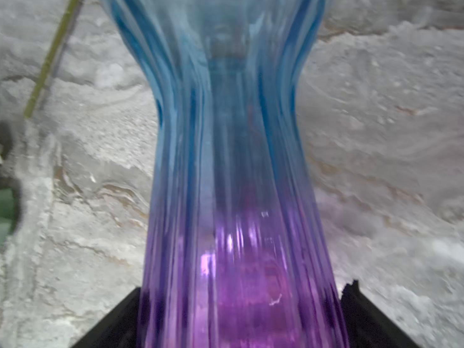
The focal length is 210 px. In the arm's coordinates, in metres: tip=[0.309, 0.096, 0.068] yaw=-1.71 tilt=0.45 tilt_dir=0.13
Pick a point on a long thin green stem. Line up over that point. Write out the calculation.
Long thin green stem: at (69, 8)
Going straight down, the gripper lands at: (252, 249)
Error right in the image ≈ -0.138 m
Error up in the image ≈ 0.170 m
Image right, in the arm's axes = (cos(yaw), sin(yaw)) = (cos(-1.71), sin(-1.71)) = (-0.139, -0.990)
Image up, in the arm's axes = (-sin(yaw), cos(yaw)) = (0.990, -0.139)
Move = error right × image right + error up × image up = -0.138 × (-0.139, -0.990) + 0.170 × (0.990, -0.139) = (0.187, 0.113) m
Target = tip + move = (0.309, 0.096) + (0.187, 0.113) = (0.496, 0.209) m
Distance to move = √(0.187² + 0.113²) = 0.218 m
Lined up to begin with (within 0.02 m)? 0.218 ≥ 0.02, so no
